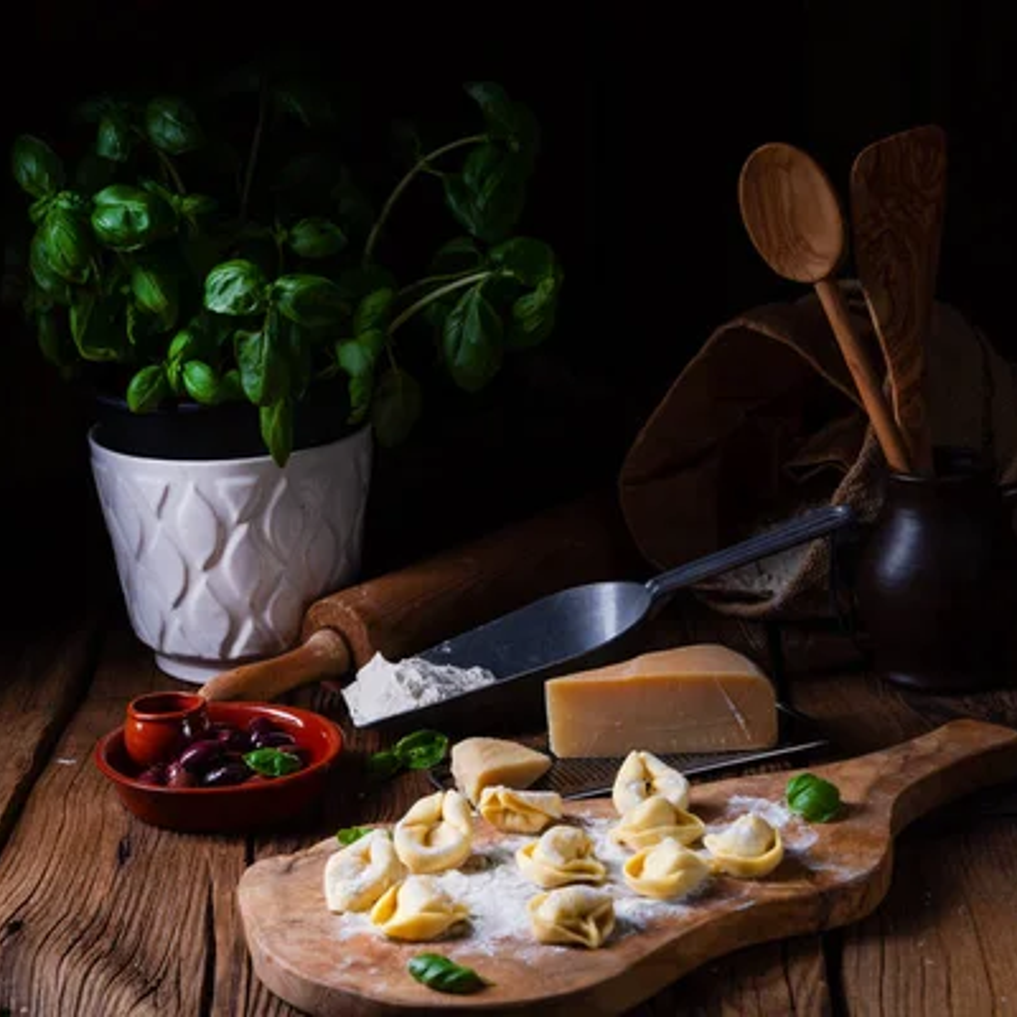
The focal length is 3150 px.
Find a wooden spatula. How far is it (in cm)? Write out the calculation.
Location: (901, 263)
Opposite edges: (898, 136), (916, 471)
Size in pixels = √((916 - 898)² + (471 - 136)²) = 335 px
Actual size ≈ 16.2 cm
Distance = focal length × actual size / size in pixels = 3150 × 16.2 / 335 = 152.3 cm
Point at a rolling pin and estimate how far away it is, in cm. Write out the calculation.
Location: (446, 598)
Opposite edges: (207, 695), (619, 522)
Size in pixels = √((619 - 207)² + (695 - 522)²) = 447 px
Actual size ≈ 23.3 cm
Distance = focal length × actual size / size in pixels = 3150 × 23.3 / 447 = 164.2 cm
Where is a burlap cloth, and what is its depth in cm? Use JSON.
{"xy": [827, 451], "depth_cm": 169.6}
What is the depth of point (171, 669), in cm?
164.1
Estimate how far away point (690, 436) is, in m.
1.707
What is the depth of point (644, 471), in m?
1.706
